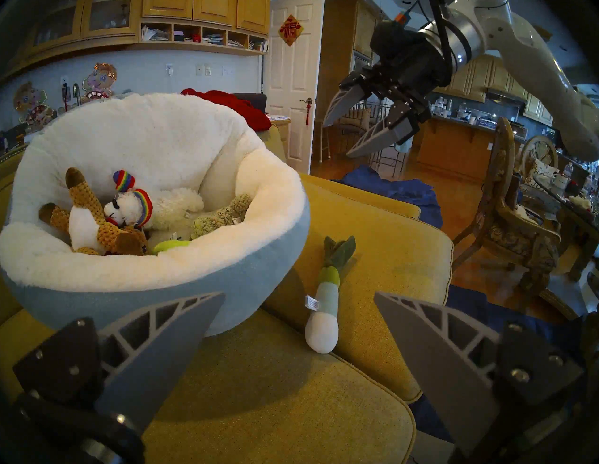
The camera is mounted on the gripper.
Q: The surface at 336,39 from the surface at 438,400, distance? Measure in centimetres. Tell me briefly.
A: Around 408.4 centimetres, point to point.
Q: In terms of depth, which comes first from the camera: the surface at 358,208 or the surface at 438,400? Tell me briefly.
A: The surface at 438,400, I think.
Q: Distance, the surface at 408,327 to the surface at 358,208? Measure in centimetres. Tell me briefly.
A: Roughly 68.9 centimetres.
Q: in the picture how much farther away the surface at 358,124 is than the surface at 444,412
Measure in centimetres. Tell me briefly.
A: Approximately 307.7 centimetres.
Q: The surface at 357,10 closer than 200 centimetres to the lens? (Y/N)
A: N.
